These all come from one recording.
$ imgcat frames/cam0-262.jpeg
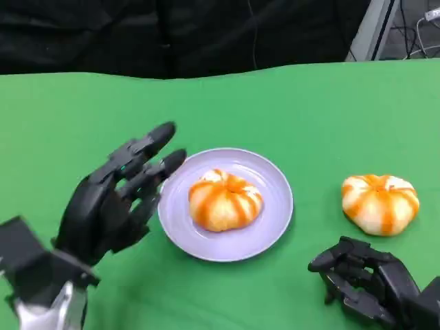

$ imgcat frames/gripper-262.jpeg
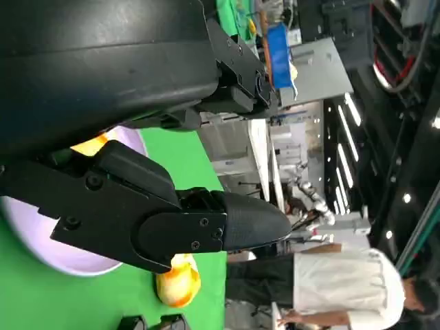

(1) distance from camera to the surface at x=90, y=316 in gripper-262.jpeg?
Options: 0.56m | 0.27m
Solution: 0.27m
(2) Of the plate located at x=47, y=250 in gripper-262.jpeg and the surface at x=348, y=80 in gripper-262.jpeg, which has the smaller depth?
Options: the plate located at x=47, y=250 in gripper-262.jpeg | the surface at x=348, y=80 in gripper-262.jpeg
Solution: the plate located at x=47, y=250 in gripper-262.jpeg
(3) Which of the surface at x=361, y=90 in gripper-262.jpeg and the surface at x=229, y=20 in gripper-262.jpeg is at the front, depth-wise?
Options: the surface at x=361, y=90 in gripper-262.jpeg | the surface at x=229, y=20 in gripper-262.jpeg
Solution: the surface at x=229, y=20 in gripper-262.jpeg
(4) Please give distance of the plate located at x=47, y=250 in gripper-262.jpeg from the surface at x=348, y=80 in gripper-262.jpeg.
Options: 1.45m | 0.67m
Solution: 1.45m
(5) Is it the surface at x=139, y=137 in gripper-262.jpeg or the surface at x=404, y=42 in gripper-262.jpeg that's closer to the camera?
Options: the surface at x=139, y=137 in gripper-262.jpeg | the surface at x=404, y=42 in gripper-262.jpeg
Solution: the surface at x=139, y=137 in gripper-262.jpeg
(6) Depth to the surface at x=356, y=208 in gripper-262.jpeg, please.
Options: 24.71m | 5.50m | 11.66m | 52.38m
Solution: 5.50m
